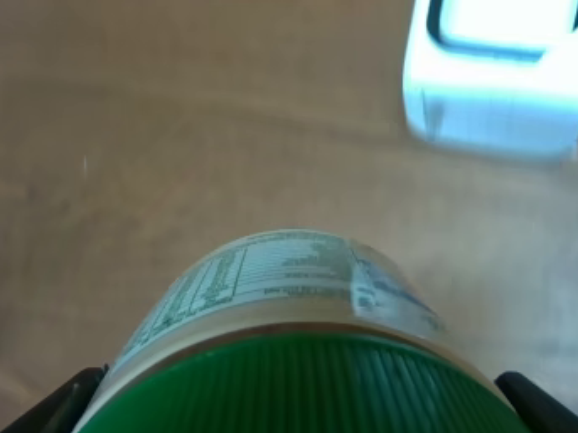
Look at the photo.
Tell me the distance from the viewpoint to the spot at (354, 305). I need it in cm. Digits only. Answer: 8.1
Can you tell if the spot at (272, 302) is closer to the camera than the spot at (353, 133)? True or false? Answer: true
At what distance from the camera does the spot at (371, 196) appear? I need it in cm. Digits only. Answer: 32.5
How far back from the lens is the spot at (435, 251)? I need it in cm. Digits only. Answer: 30.4
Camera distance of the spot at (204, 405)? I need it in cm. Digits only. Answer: 6.3
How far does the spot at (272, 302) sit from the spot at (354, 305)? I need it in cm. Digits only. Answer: 1.2
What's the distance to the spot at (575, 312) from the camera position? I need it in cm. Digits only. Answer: 27.2
